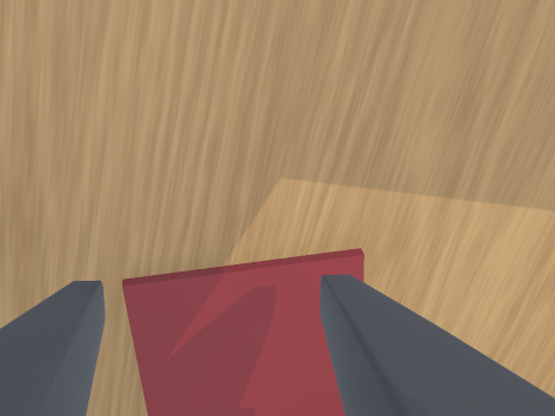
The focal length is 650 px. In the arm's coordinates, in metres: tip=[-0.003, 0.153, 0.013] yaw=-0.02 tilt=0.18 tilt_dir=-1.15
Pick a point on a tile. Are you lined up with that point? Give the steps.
Tile: at (236, 349)
Spot straight below the gripper: (202, 233)
Error right in the picture ≈ 0.009 m
Error up in the picture ≈ -0.038 m
Picture right, in the arm's axes = (cos(yaw), sin(yaw)) = (cos(-0.02), sin(-0.02)) = (1.000, -0.020)
Picture up, in the arm's axes = (-sin(yaw), cos(yaw)) = (0.020, 1.000)
Move = error right × picture right + error up × picture up = 0.009 × (1.000, -0.020) + (-0.038) × (0.020, 1.000) = (0.008, -0.038) m
New position = tip + move = (-0.003, 0.153) + (0.008, -0.038) = (0.005, 0.115) m
Length of the move = √(0.008² + (-0.038)²) = 0.039 m
Lined up (within 0.02 m)? 0.039 ≥ 0.02, so no
